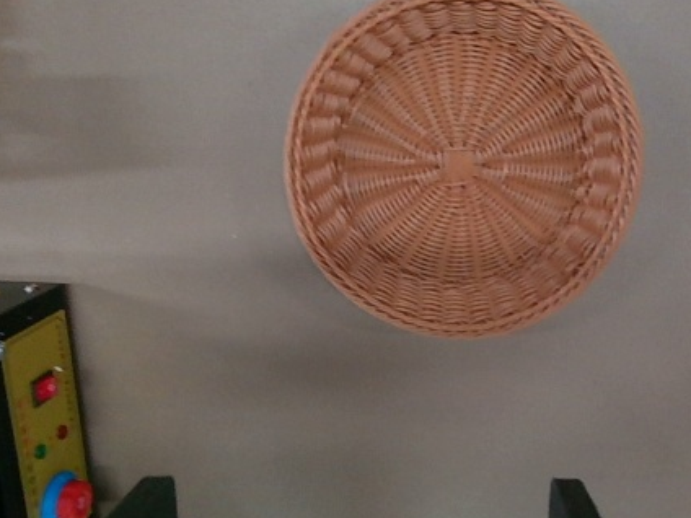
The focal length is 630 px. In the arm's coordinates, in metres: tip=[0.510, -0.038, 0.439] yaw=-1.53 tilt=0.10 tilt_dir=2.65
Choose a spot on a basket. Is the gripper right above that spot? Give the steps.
Basket: at (465, 153)
Where the gripper would land: (421, 227)
Offset right in the picture ~ 0.040 m
Offset up in the picture ~ 0.065 m
Picture right, in the arm's axes = (cos(yaw), sin(yaw)) = (cos(-1.53), sin(-1.53)) = (0.041, -0.999)
Picture up, in the arm's axes = (-sin(yaw), cos(yaw)) = (0.999, 0.041)
Move = offset right * picture right + offset up * picture up = 0.040 * (0.041, -0.999) + 0.065 * (0.999, 0.041) = (0.067, -0.037) m
Target = tip + move = (0.510, -0.038) + (0.067, -0.037) = (0.577, -0.075) m
Length of the move = sqrt(0.067**2 + (-0.037)**2) = 0.077 m
Lined up (within 0.02 m)? 0.077 >= 0.02, so no
